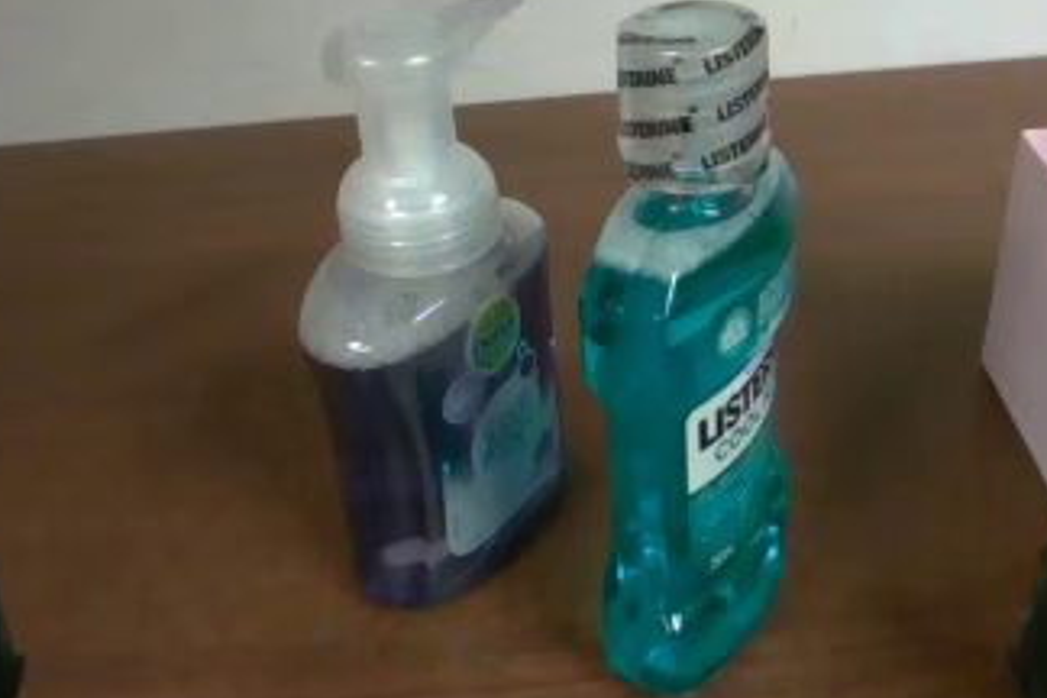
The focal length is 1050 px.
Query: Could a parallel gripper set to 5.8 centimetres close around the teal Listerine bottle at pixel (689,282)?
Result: yes
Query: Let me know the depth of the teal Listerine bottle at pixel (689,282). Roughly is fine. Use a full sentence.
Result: The teal Listerine bottle at pixel (689,282) has a depth from the camera of 21 centimetres.
